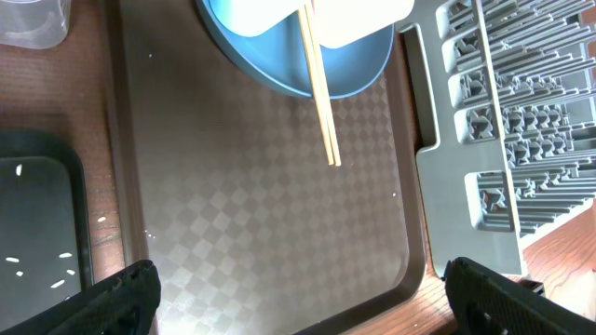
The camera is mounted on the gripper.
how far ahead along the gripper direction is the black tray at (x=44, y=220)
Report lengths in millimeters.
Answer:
82 mm along the approach axis.
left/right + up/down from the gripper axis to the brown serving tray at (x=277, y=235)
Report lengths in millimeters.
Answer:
In the end effector's frame, pointing the fingers straight at the brown serving tray at (x=277, y=235) calls for a shift of 20 mm to the left and 101 mm down.
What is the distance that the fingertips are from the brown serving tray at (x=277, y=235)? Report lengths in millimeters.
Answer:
Around 177 mm to the brown serving tray at (x=277, y=235).
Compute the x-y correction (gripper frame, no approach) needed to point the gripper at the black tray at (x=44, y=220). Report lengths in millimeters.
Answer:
To center the black tray at (x=44, y=220) on the tool axis, the gripper moves 159 mm to the left and 39 mm down.
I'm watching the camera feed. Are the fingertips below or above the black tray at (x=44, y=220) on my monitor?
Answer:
In the camera image, the fingertips are below the black tray at (x=44, y=220).
